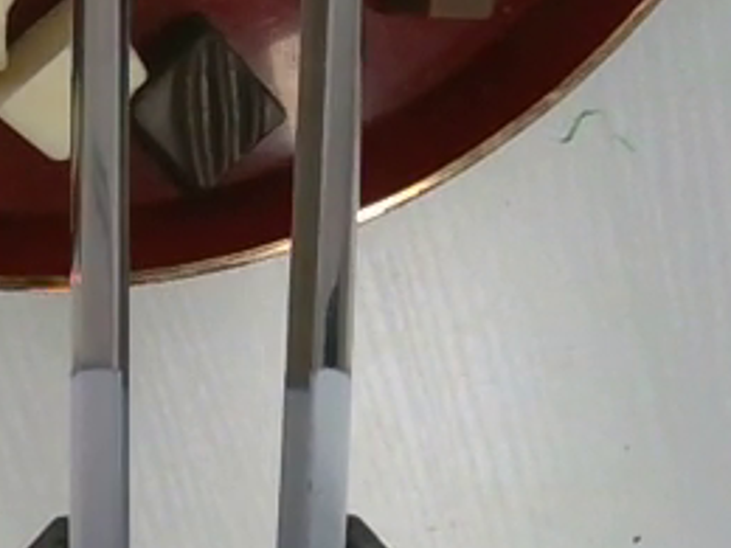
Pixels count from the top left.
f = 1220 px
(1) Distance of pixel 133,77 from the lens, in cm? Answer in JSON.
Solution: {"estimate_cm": 22.1}
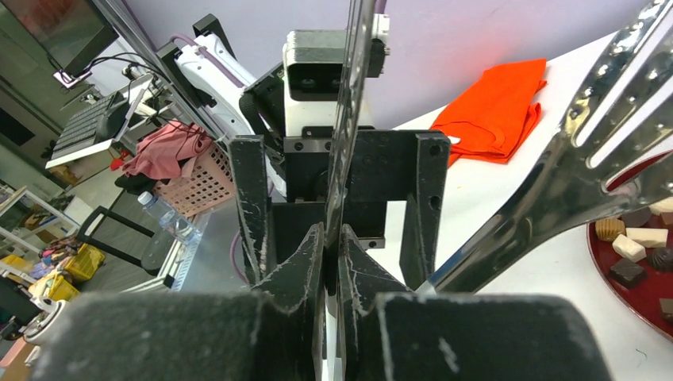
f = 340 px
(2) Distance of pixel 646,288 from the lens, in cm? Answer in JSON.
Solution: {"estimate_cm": 37.3}
